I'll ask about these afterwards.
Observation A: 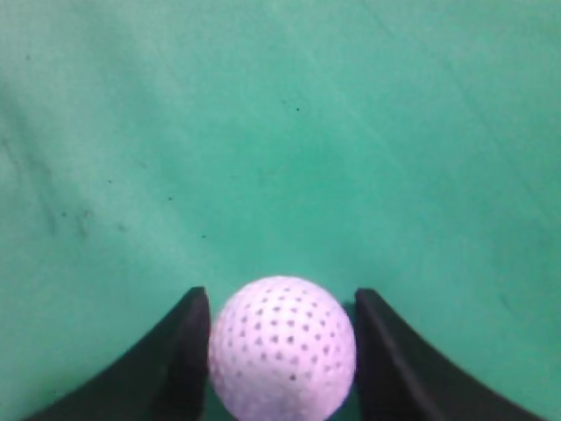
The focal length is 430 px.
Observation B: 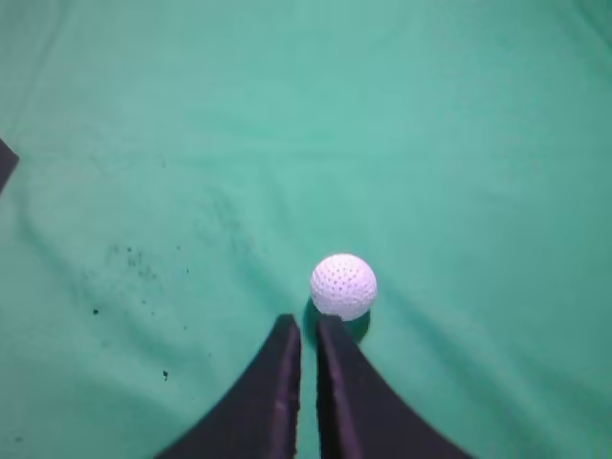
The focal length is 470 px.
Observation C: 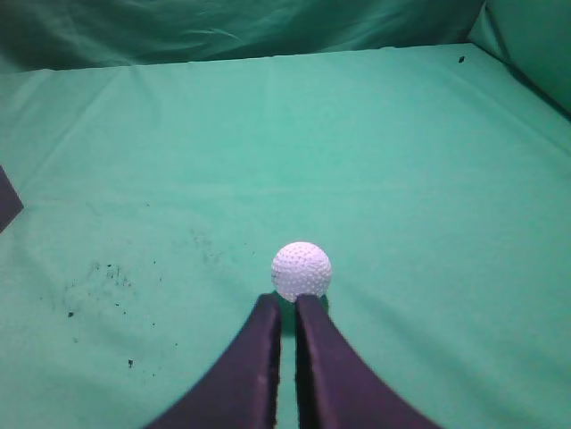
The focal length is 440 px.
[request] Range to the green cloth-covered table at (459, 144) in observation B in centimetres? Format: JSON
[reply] {"result_cm": 36.3}
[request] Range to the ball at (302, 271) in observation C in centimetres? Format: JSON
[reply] {"result_cm": 27.3}
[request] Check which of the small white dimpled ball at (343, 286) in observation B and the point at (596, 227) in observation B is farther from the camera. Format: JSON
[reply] {"result": "point at (596, 227) in observation B"}
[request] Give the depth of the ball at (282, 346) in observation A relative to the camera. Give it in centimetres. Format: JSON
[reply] {"result_cm": 10.5}
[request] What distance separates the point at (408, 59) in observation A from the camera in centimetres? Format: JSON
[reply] {"result_cm": 13.4}
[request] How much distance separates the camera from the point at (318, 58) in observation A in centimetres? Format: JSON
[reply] {"result_cm": 13.4}
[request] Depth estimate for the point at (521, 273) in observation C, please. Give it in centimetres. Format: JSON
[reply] {"result_cm": 29.8}
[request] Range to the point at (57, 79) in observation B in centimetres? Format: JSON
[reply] {"result_cm": 43.8}
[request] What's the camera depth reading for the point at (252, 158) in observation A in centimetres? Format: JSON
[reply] {"result_cm": 13.9}
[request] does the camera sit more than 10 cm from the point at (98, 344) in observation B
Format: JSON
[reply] {"result": true}
